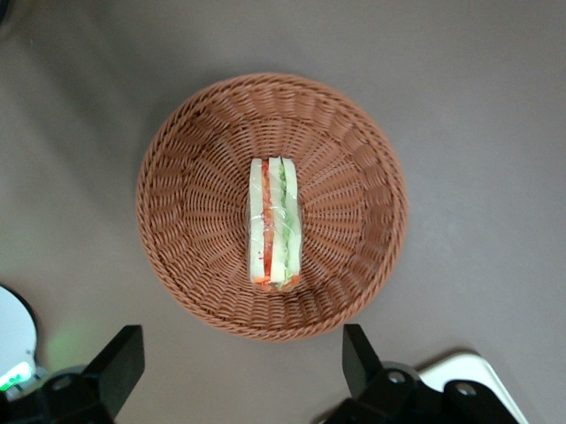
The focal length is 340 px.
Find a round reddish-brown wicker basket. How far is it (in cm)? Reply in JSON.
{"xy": [185, 266], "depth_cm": 41.5}
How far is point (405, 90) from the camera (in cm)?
37.5
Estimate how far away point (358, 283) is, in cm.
38.8
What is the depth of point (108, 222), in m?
0.443
